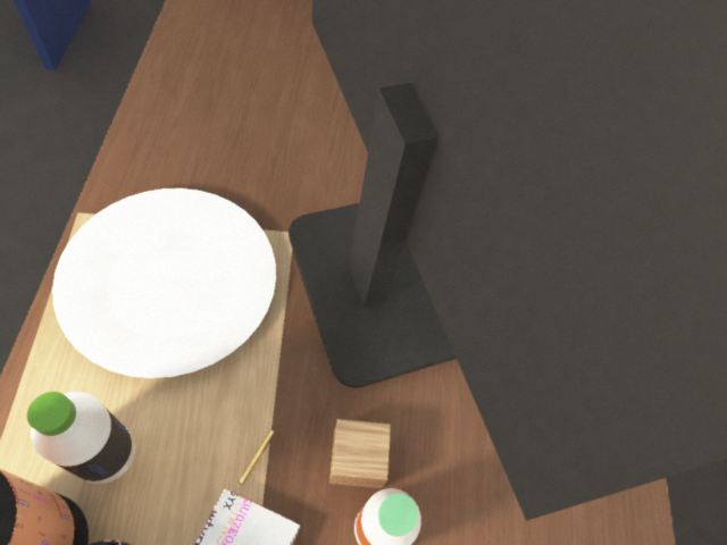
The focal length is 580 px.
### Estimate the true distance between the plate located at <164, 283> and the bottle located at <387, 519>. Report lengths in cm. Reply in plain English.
In the real scene, the plate located at <164, 283> and the bottle located at <387, 519> are separated by 35.4 cm, point to point.

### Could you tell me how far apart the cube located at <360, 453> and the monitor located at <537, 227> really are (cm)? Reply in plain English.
The actual distance between the cube located at <360, 453> and the monitor located at <537, 227> is close to 29.8 cm.

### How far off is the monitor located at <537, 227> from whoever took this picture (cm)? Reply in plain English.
The picture puts the monitor located at <537, 227> at a depth of 32.2 cm.

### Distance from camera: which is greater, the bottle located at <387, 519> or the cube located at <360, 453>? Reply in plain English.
Of the bottle located at <387, 519> and the cube located at <360, 453>, the one farther from the camera is the cube.

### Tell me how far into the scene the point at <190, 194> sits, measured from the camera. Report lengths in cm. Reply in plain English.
In this image, the depth of the point at <190, 194> is roughly 68.1 cm.

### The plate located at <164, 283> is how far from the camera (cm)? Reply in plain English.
The z-distance from the camera to the plate located at <164, 283> is 63.9 cm.

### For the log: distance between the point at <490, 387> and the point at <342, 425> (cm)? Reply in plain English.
The distance from the point at <490, 387> to the point at <342, 425> is 16.4 cm.

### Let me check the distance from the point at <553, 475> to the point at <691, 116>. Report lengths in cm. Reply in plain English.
Taking depth into account, the point at <553, 475> and the point at <691, 116> are 24.8 cm apart.

